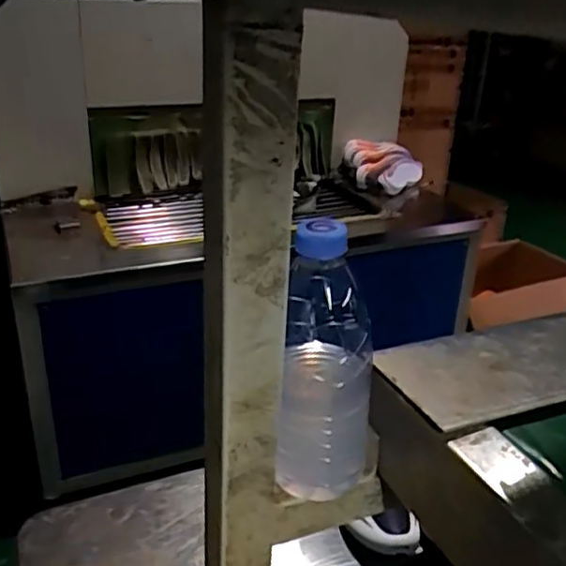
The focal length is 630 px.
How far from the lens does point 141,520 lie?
2.631ft

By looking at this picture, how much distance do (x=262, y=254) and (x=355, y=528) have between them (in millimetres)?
514

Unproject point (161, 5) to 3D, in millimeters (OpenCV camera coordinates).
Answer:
(-269, -615, 1380)

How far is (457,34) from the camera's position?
2262 millimetres

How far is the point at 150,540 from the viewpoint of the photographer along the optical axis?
776 millimetres

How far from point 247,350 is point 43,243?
1.23m

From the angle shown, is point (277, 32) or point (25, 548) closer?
point (277, 32)

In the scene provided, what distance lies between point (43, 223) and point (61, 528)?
3.311ft

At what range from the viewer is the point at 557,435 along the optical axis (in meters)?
0.39

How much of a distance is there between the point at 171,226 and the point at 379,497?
4.837ft

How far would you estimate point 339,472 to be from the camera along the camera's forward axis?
0.43 metres

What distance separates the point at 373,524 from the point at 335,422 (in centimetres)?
39.4

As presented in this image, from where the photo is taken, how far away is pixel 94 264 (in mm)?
1399

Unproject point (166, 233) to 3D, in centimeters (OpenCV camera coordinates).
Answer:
(-34.0, -14.4, 184.1)

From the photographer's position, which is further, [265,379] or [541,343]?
[541,343]

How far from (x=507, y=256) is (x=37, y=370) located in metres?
1.70

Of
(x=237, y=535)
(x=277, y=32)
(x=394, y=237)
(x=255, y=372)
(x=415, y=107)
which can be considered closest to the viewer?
(x=277, y=32)

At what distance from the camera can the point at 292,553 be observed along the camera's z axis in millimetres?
764

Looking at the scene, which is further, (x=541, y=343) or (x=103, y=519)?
(x=103, y=519)

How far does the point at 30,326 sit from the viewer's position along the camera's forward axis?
4.734 ft

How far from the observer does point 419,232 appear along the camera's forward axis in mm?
1664

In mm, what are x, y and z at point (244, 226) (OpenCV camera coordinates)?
(-21, -31, 340)

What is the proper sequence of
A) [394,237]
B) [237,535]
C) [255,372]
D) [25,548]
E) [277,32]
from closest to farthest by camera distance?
[277,32] < [255,372] < [237,535] < [25,548] < [394,237]
